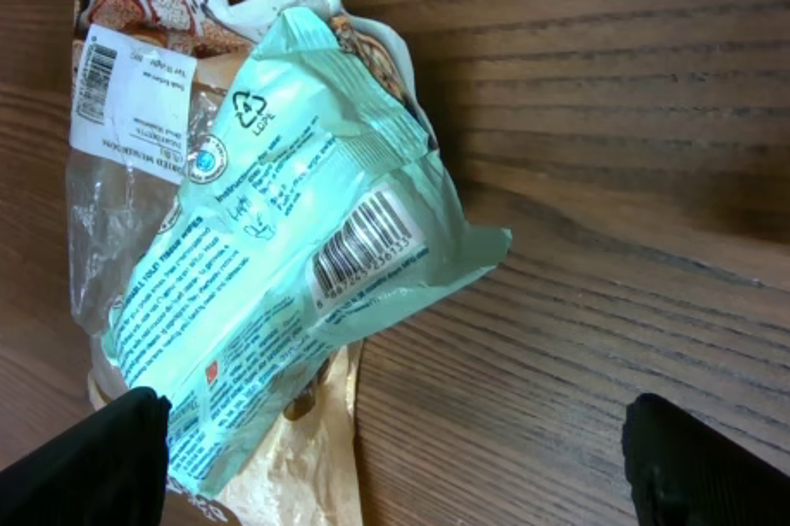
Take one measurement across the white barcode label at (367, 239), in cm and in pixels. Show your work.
Real size ≈ 2.7 cm
Endpoints: (309, 279), (406, 213)
Apparent size = √((406 - 309)² + (279 - 213)²) = 117 px
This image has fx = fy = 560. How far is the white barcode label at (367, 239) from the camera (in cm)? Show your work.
Depth = focal length · real size / apparent size = 560 · 2.7 / 117 = 12.9 cm
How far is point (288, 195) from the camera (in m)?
0.14
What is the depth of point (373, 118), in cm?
13.3
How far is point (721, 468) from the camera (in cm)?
6.9
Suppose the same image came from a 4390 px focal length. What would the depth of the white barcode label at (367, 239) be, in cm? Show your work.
Depth = focal length · real size / apparent size = 4390 · 2.7 / 117 = 101.3 cm
